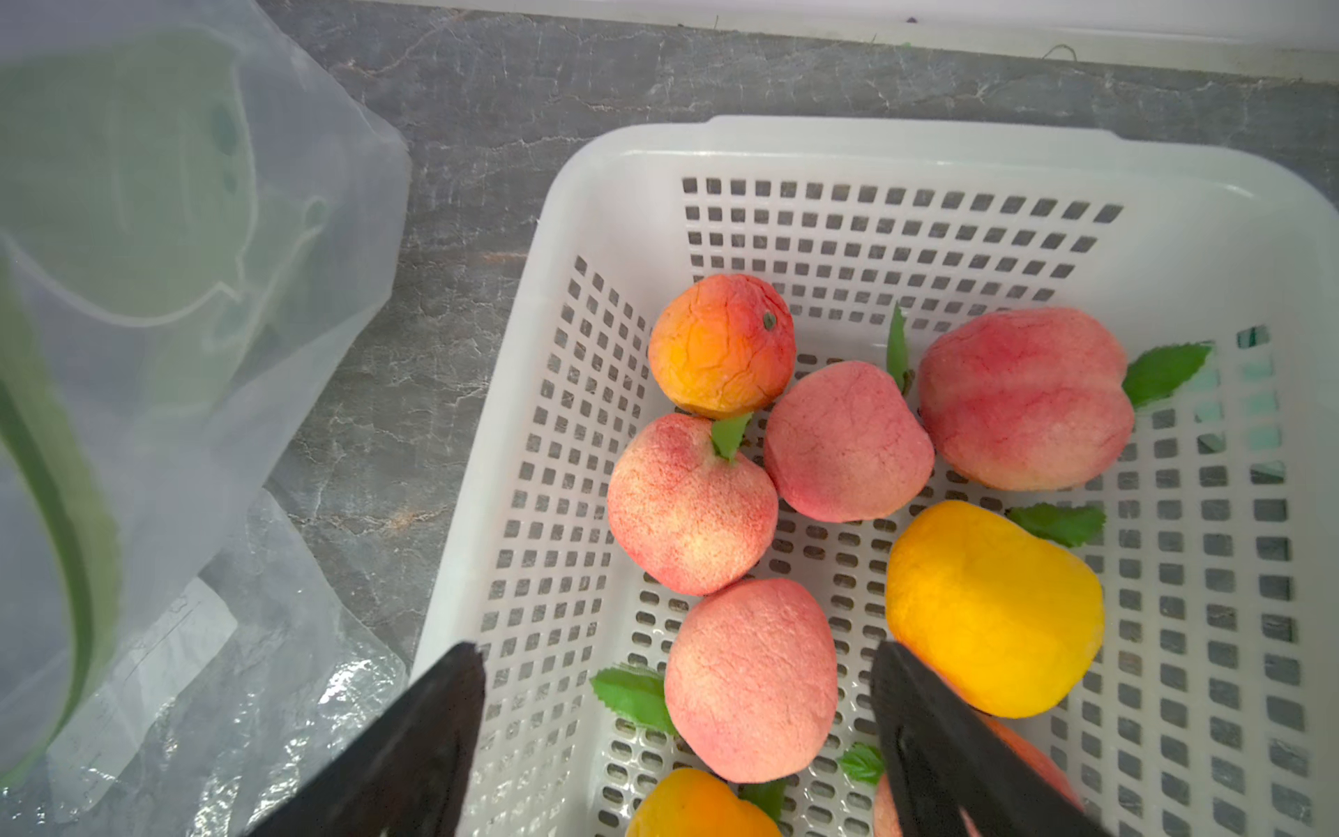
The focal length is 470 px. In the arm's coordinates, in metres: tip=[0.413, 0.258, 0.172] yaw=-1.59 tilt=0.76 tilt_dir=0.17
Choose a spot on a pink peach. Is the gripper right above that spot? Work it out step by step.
Pink peach: at (750, 681)
Where the gripper would land: (715, 618)
Gap right in the image ≈ 0.012 m
Gap up in the image ≈ -0.019 m
Image right, in the arm's axes = (cos(yaw), sin(yaw)) = (cos(-1.59), sin(-1.59)) = (-0.019, -1.000)
Image up, in the arm's axes = (-sin(yaw), cos(yaw)) = (1.000, -0.019)
Move = gap right × image right + gap up × image up = 0.012 × (-0.019, -1.000) + (-0.019) × (1.000, -0.019) = (-0.019, -0.012) m
New position = tip + move = (0.413, 0.258) + (-0.019, -0.012) = (0.394, 0.246) m
Length of the move = √((-0.019)² + (-0.012)²) = 0.022 m
Lined up (within 0.02 m)? 0.022 ≥ 0.02, so no
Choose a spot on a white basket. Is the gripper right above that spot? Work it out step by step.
White basket: at (797, 146)
Where the gripper would land: (715, 618)
Gap right in the image ≈ 0.037 m
Gap up in the image ≈ 0.163 m
Image right, in the arm's axes = (cos(yaw), sin(yaw)) = (cos(-1.59), sin(-1.59)) = (-0.019, -1.000)
Image up, in the arm's axes = (-sin(yaw), cos(yaw)) = (1.000, -0.019)
Move = gap right × image right + gap up × image up = 0.037 × (-0.019, -1.000) + 0.163 × (1.000, -0.019) = (0.162, -0.040) m
New position = tip + move = (0.413, 0.258) + (0.162, -0.040) = (0.575, 0.218) m
Length of the move = √(0.162² + (-0.040)²) = 0.167 m
Lined up (within 0.02 m)? 0.167 ≥ 0.02, so no
